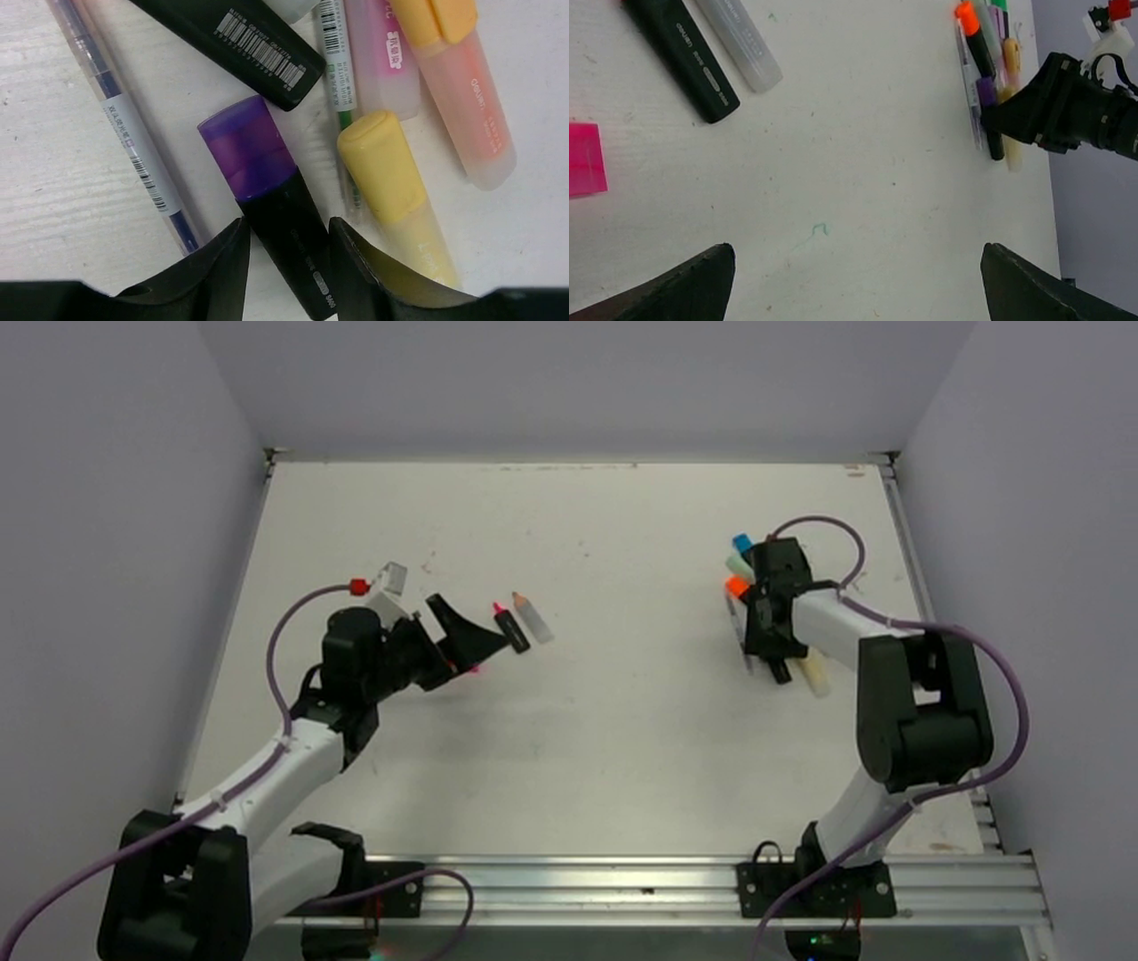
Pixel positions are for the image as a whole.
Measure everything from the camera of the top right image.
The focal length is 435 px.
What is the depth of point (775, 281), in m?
0.274
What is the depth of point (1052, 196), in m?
0.759
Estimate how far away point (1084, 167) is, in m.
0.767
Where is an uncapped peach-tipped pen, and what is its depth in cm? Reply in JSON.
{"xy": [725, 11], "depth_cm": 24.3}
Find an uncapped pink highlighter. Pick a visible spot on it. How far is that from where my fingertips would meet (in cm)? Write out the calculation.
Where the fingertips would meet: at (862, 248), depth: about 14.8 cm
Uncapped pink highlighter: at (674, 45), depth: about 21.8 cm
Ahead = object depth - fingertip depth = 21.8 - 14.8 = 7.0 cm
Right of the fingertips: about -9.9 cm
Down from the fingertips: about -9.1 cm
Straight-line distance = sqrt(ahead^2 + right^2 + down^2) = sqrt(7.0^2 + (-9.9)^2 + (-9.1)^2) = 15.2 cm
